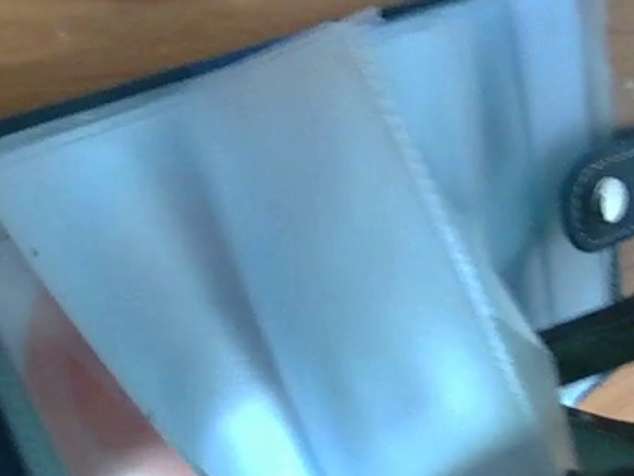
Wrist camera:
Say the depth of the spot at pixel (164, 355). It's about 109 mm away.
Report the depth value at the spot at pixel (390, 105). I'd say 139 mm.
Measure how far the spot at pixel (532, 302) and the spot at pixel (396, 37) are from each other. 68 mm or so.
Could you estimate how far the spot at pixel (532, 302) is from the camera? 166 mm or so.
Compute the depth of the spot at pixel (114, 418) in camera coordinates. Estimated at 112 mm.
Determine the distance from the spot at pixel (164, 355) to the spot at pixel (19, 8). I get 55 mm.
